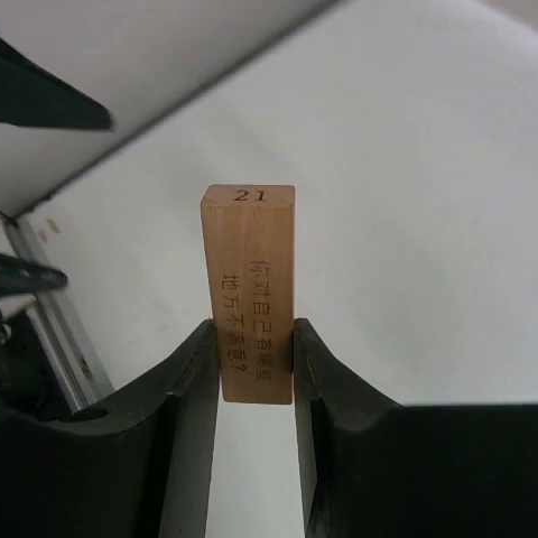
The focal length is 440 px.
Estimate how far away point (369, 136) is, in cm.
55.2
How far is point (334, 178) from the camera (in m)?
0.536
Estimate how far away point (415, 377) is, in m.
0.423
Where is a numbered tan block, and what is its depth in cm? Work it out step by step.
Pixel: (247, 219)
Edge pixels: (211, 294), (293, 294)
Size in pixels = 293 - 211 = 82 px
Actual size: about 2.3 cm
Depth = focal length * actual size / size in pixels = 440 * 2.3 / 82 = 12.3 cm
